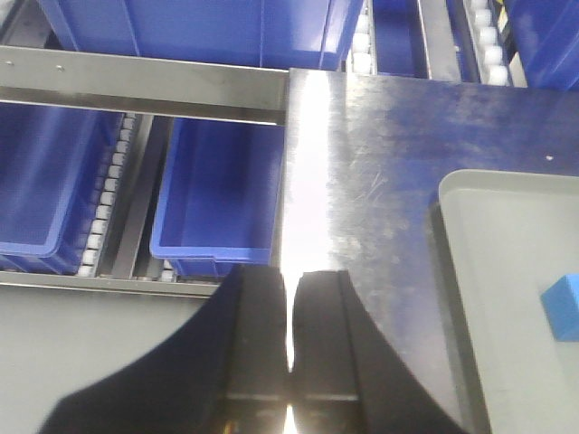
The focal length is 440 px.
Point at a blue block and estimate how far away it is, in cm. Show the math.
Pixel: (559, 298)
Opposite edges: (560, 279), (560, 340)
Size in pixels = 340 - 279 = 61 px
Physical size ≈ 4.2 cm
Depth = focal length * physical size / size in pixels = 440 * 4.2 / 61 = 30.3 cm
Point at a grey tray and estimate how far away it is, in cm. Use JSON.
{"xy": [511, 223], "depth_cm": 37.1}
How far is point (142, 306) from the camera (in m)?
1.11
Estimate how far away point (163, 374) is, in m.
0.07
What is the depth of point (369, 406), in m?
0.07
